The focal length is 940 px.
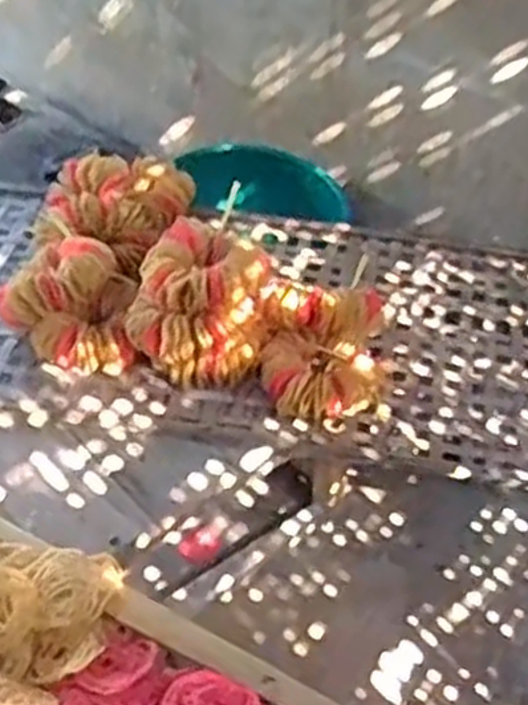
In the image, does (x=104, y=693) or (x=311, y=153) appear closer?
(x=104, y=693)

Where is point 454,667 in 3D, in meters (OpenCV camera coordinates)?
(0.316, 0.524, 1.511)

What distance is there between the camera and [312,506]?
67.40 inches

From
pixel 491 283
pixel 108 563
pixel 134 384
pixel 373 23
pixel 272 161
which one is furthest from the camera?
pixel 272 161

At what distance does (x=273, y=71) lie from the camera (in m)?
2.19

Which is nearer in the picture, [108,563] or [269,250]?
[108,563]

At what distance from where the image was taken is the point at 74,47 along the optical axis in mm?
2458

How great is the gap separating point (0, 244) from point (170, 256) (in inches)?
17.79

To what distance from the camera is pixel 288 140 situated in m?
2.29

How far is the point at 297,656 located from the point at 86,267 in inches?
28.68

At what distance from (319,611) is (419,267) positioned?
25.97 inches

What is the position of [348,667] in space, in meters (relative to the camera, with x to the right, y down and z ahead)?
(0.140, 0.525, 1.528)

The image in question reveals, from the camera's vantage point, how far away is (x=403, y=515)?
5.687 ft

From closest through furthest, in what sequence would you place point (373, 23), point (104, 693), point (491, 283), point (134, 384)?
1. point (104, 693)
2. point (134, 384)
3. point (491, 283)
4. point (373, 23)

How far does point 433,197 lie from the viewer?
78.66 inches

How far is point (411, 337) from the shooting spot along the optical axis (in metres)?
1.60

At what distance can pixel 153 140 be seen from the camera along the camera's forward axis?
2513 mm

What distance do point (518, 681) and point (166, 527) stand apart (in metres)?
0.66

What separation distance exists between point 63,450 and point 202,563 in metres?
0.40

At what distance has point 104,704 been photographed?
0.66 meters

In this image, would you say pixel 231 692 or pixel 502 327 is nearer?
pixel 231 692

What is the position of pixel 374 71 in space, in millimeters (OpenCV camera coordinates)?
(230, -575, 1956)

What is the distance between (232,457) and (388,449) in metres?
0.24
